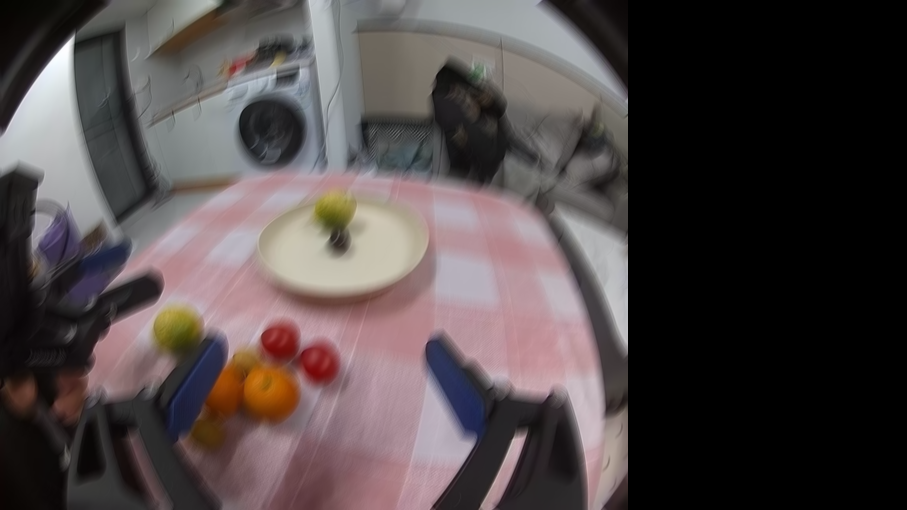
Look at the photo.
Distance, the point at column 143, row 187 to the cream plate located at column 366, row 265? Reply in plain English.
Best guess: 110.2 in.
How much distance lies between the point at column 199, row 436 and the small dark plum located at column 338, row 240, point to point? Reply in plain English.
9.5 in or so.
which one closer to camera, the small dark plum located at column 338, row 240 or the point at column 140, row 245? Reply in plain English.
That's the small dark plum located at column 338, row 240.
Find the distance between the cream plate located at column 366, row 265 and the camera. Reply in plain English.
10.7 in or so.
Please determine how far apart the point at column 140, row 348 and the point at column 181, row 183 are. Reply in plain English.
Looks like 107.1 in.
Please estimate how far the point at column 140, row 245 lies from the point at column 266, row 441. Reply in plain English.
Looks like 79.1 in.
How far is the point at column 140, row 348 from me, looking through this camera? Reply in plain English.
I'd say 7.8 in.
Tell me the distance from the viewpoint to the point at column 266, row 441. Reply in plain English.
Around 5.3 in.
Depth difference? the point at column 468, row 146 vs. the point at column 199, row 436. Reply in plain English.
Around 25.6 in deeper.
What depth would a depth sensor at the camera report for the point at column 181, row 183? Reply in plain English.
88.5 in or so.
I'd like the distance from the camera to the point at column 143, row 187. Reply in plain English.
Somewhere near 77.5 in.
